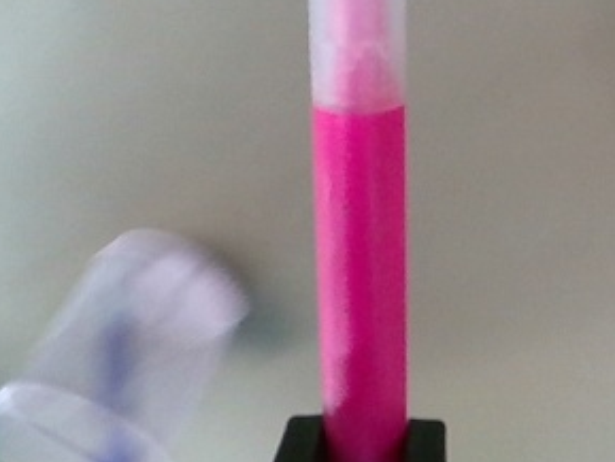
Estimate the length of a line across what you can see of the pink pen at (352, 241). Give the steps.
True size ≈ 1.4 cm
Edges: (318, 241), (405, 241)
Size in pixels = 405 − 318 = 87 px
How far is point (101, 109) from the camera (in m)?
0.354
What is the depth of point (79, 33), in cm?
32.3
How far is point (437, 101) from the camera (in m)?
0.291
